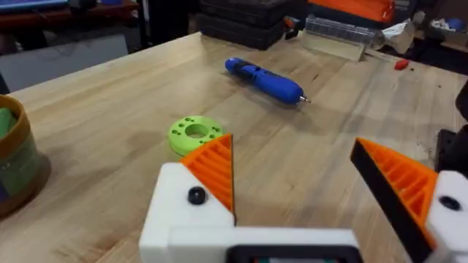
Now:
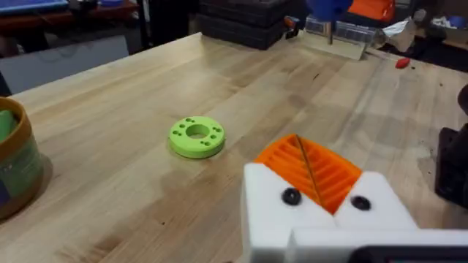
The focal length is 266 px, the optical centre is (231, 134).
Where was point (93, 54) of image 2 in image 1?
[92, 52]
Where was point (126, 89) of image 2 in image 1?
[126, 88]
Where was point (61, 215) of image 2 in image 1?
[59, 213]
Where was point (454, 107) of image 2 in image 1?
[452, 108]
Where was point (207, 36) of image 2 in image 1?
[207, 36]
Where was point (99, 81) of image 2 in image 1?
[98, 79]
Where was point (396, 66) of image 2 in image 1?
[395, 68]
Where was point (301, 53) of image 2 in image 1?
[301, 54]
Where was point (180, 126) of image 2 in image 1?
[180, 125]
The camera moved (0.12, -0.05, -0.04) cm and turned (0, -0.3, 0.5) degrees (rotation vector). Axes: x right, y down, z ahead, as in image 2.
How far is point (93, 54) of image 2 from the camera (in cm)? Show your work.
Same point in image 1: (92, 52)
Lens distortion: small
Corrected for the turn = (92, 52) rotated by (0, 0.3, -0.5) degrees = (93, 53)
Parallax in y = 53 - 54 = -1 px, too small to triangulate
Estimated depth ≈ 146.2 cm
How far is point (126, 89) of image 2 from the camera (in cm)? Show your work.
Same point in image 1: (126, 88)
Lens distortion: small
Corrected for the turn = (126, 88) rotated by (0, 0.3, -0.5) degrees = (127, 89)
Parallax in x = 127 - 126 = 1 px, too small to triangulate
Estimated depth ≈ 55.8 cm
